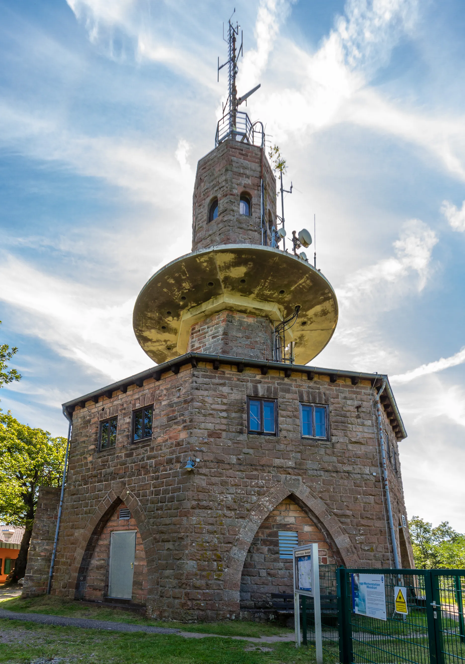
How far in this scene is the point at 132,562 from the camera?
12.8 meters

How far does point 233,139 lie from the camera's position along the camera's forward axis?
18.9 m

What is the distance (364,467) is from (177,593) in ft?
17.6

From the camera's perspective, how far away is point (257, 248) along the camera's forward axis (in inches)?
579

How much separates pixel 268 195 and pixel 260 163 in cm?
116

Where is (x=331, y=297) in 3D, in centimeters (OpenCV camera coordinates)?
(321, -111, 1695)

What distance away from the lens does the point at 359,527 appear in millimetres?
12430

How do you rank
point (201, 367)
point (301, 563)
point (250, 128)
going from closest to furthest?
point (301, 563)
point (201, 367)
point (250, 128)

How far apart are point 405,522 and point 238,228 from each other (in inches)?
430

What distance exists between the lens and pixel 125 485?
1338 centimetres

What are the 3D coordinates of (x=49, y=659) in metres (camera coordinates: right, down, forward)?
(-2.62, 4.68, 7.50)

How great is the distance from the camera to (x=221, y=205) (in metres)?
17.8

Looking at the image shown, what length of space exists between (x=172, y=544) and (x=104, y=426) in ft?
15.4

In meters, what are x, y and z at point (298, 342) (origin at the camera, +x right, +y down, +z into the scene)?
(2.47, 0.38, 19.70)

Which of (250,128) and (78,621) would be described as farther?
(250,128)

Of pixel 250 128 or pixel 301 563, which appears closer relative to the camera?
pixel 301 563

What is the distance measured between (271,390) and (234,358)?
124 centimetres

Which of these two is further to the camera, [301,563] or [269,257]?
[269,257]

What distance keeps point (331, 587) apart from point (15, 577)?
1892 cm

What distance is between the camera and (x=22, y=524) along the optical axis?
25.0 metres

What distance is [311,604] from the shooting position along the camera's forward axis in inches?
404

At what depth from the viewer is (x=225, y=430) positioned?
12.4 meters

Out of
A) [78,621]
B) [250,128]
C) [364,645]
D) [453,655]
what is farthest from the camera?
[250,128]
